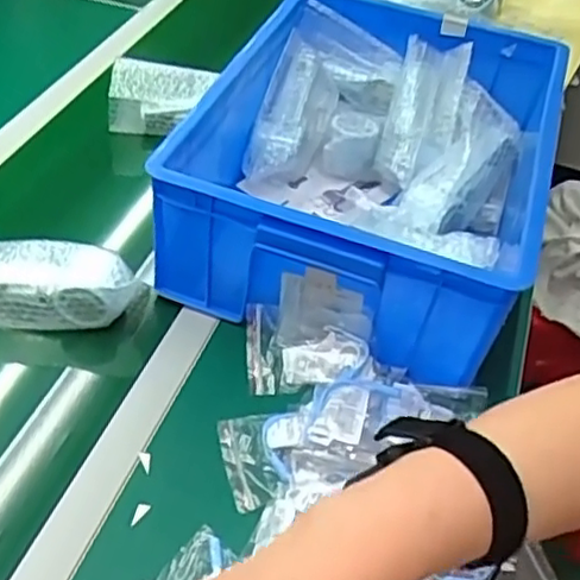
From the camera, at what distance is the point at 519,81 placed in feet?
3.01

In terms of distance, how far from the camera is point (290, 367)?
27.82 inches

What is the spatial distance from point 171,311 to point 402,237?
25.5 cm

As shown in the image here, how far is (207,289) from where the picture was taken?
2.452 feet

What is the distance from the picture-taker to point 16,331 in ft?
2.39

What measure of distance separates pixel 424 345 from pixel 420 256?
142mm

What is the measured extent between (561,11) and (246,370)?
86.1cm

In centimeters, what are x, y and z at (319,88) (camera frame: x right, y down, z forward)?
(3.6, -25.5, 94.2)

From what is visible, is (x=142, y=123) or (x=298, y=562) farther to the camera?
(x=142, y=123)

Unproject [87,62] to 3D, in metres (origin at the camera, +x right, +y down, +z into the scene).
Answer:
(-0.257, -0.289, 0.923)

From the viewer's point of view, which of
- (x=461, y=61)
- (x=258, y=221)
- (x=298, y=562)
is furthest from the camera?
(x=461, y=61)

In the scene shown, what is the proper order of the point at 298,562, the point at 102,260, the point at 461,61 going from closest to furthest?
the point at 298,562, the point at 102,260, the point at 461,61

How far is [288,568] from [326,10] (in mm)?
808

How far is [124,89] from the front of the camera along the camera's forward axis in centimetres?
92.9

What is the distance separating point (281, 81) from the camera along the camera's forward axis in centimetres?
91.6

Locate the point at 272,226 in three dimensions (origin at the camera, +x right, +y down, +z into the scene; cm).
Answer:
(-1.5, -5.5, 64.0)

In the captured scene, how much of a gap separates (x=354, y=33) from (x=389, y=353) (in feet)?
1.47

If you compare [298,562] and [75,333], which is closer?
[298,562]

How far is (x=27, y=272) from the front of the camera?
27.80 inches

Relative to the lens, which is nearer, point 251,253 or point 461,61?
point 251,253

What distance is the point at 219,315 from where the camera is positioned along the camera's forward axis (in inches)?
29.80

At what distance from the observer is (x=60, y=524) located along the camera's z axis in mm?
642

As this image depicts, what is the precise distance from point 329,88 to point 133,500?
56.8 cm
